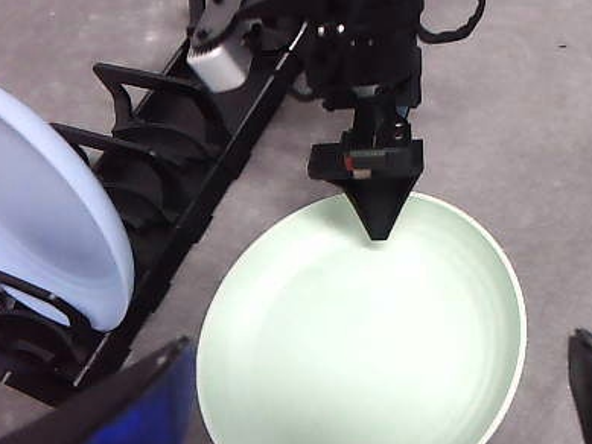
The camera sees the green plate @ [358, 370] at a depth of 42 cm.
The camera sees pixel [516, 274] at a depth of 41 cm.
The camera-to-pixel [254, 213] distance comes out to 51 cm.
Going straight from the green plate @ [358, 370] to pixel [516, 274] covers 11 cm.
